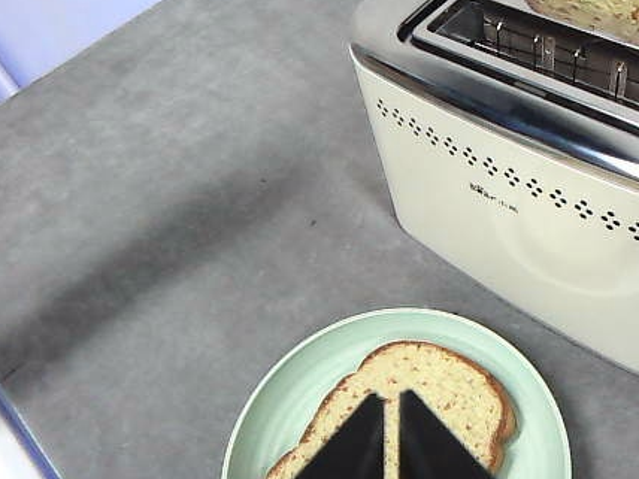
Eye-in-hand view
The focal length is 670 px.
Between the plate at (x=542, y=455) and the toaster at (x=571, y=215), the one more in the foreground is the toaster.
From where the picture was taken, the bread at (x=453, y=394) is about 40cm away.
From where the picture was taken, the surface at (x=459, y=196) is about 39cm away.
The camera sees the surface at (x=482, y=402) at a depth of 39cm.
The surface at (x=276, y=430) lies at roughly 43cm from the camera.
From the camera's viewpoint, the farther of the surface at (x=61, y=299) and the surface at (x=356, y=333) is the surface at (x=61, y=299).
Relative to the camera, the surface at (x=164, y=76) sits at a depth of 73cm.
